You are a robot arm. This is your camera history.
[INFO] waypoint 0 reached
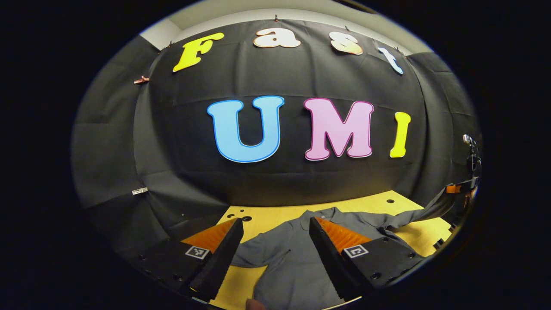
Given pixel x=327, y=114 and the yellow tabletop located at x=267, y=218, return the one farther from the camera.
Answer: Of pixel x=327, y=114 and the yellow tabletop located at x=267, y=218, the one with the larger depth is the yellow tabletop located at x=267, y=218.
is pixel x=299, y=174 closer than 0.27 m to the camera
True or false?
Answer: False.
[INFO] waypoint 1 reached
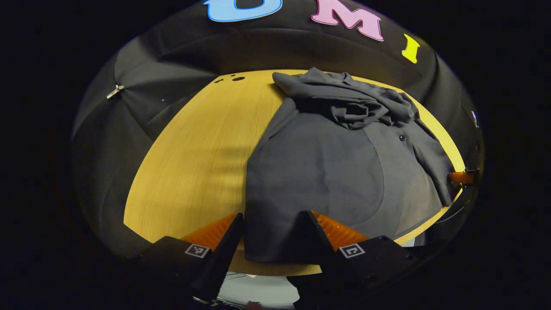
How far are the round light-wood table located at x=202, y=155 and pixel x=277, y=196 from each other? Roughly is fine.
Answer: The distance separating the round light-wood table located at x=202, y=155 and pixel x=277, y=196 is roughly 0.14 m.
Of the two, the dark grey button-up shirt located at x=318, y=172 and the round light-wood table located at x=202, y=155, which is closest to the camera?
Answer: The nearer to the camera, of the dark grey button-up shirt located at x=318, y=172 and the round light-wood table located at x=202, y=155, is the dark grey button-up shirt.
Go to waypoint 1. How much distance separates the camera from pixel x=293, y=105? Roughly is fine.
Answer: The z-distance from the camera to pixel x=293, y=105 is 0.26 m.
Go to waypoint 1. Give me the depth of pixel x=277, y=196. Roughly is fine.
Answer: Pixel x=277, y=196 has a depth from the camera of 0.15 m.
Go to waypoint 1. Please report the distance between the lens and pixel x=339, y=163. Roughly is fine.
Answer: Seen from the camera, pixel x=339, y=163 lies at a depth of 0.18 m.
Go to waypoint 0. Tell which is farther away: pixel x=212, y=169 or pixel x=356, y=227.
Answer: Comparing pixel x=356, y=227 and pixel x=212, y=169, the more distant object is pixel x=212, y=169.
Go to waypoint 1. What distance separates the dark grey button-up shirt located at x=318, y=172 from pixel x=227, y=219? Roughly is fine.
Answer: The direct distance between the dark grey button-up shirt located at x=318, y=172 and pixel x=227, y=219 works out to 0.12 m.
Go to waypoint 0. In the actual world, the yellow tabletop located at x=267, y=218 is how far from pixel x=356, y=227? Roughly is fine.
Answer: As the crow flies, the yellow tabletop located at x=267, y=218 to pixel x=356, y=227 is 0.42 m.
